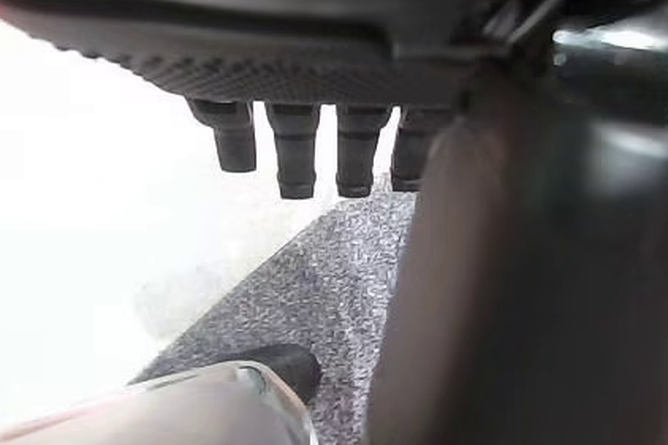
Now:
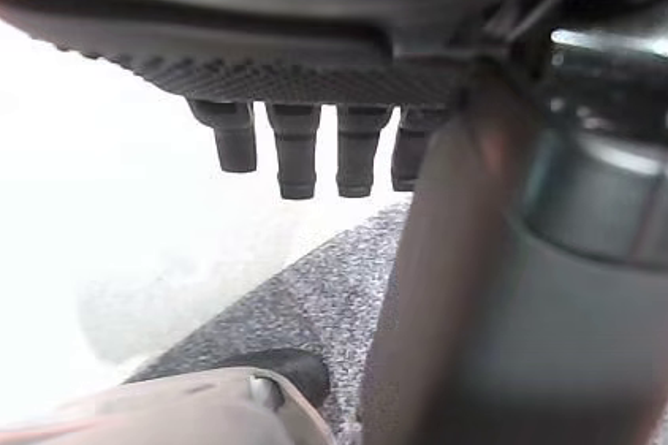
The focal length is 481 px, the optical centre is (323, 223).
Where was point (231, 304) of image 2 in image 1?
[218, 302]
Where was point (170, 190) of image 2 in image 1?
[143, 202]
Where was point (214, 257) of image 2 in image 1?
[194, 260]
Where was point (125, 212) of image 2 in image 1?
[103, 229]
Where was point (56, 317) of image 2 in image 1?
[50, 338]
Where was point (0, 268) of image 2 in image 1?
out of view
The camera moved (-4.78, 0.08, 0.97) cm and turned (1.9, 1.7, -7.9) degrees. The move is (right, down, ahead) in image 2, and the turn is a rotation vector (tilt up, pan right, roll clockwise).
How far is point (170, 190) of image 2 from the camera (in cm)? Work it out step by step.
Same point in image 1: (143, 202)
Lens distortion: small
Without the rotation = (143, 202) rotated by (-1.9, -1.7, 7.9) degrees = (130, 192)
Parallax in x = 130 - 170 = -40 px
Pixels from centre = 130 - 323 = -193 px
Depth = (focal length * move right - pixels from centre * move ahead) / parallax = (481 * (-4.78) - (-193) * 0.97) / (-40) = (-2299.18 - (-187.21)) / (-40) = -2111.97 / (-40) = 52.8 cm
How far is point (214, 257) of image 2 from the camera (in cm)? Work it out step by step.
Same point in image 1: (194, 260)
Lens distortion: small
Without the rotation = (194, 260) rotated by (-1.9, -1.7, 7.9) degrees = (173, 257)
Parallax in x = 173 - 214 = -41 px
Pixels from centre = 173 - 323 = -150 px
Depth = (focal length * move right - pixels from centre * move ahead) / parallax = (481 * (-4.78) - (-150) * 0.97) / (-41) = (-2299.18 - (-145.5)) / (-41) = -2153.68 / (-41) = 52.5 cm
